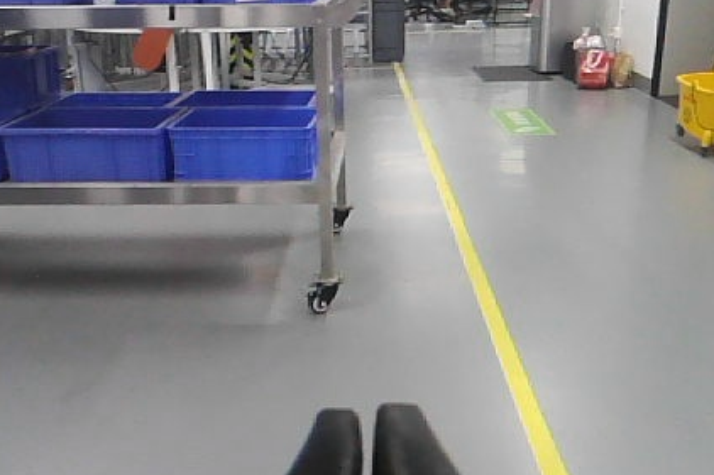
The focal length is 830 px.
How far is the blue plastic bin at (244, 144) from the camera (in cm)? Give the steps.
Real size: about 40.1 cm
Edges: (173, 144), (317, 144)
Size in the image = 317 - 173 = 144 px
Distance from the camera = focal length * real size / size in the image = 830 * 40.1 / 144 = 231.1 cm
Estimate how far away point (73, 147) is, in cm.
231.5
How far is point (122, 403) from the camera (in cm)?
195.7
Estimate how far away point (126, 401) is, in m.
1.965
